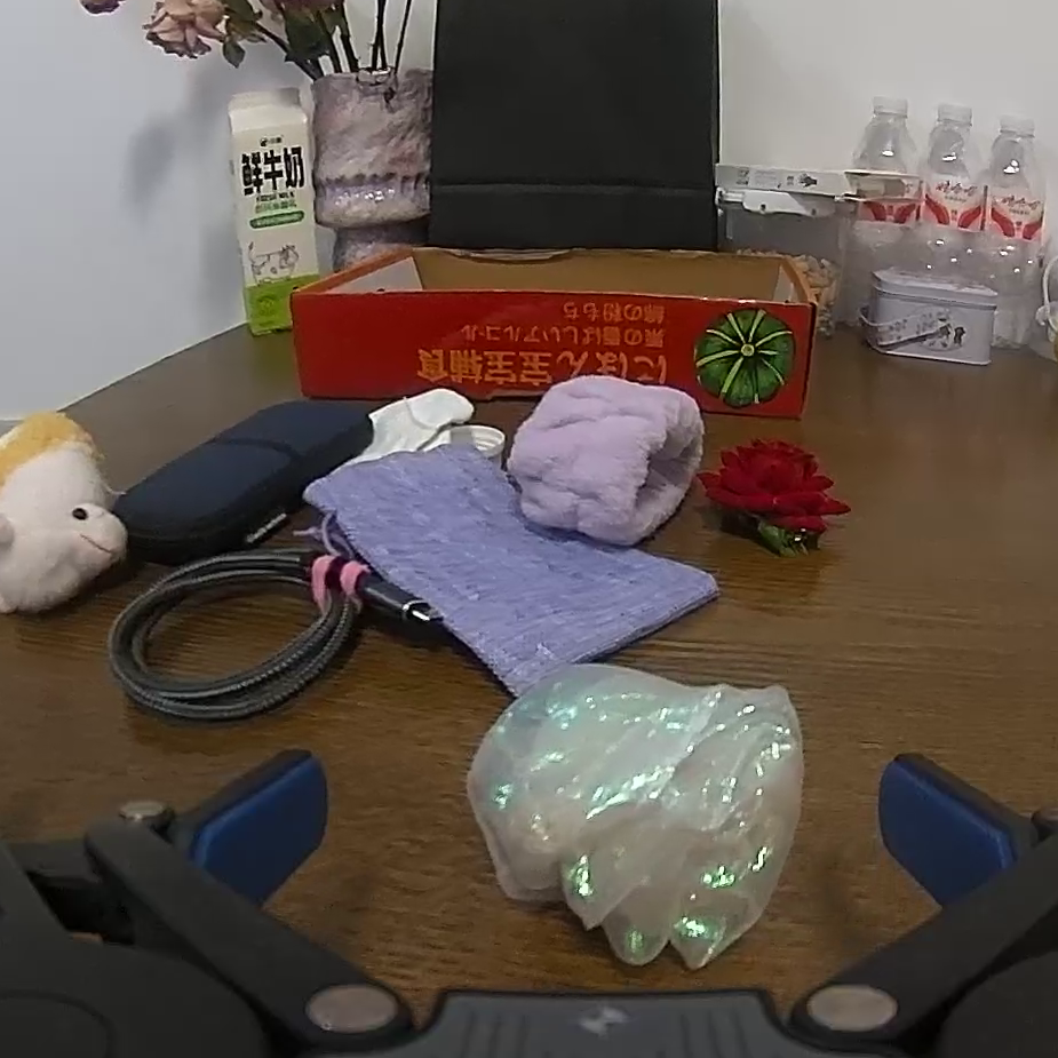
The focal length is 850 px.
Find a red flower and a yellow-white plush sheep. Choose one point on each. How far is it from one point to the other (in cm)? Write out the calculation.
Red flower: at (778, 484), depth ≈ 34.2 cm
Yellow-white plush sheep: at (22, 504), depth ≈ 28.1 cm
Difference across the image ≈ 30.3 cm
Depth difference = 34.2 - 28.1 = 6.1 cm
Distance = √(difference across the image² + depth difference²) = √(30.3² + 6.1²) = 30.9 cm
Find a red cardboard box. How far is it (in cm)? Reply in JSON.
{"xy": [721, 329], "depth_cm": 48.1}
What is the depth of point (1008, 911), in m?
0.067
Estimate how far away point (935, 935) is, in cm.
6.5
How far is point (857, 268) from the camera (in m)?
0.714
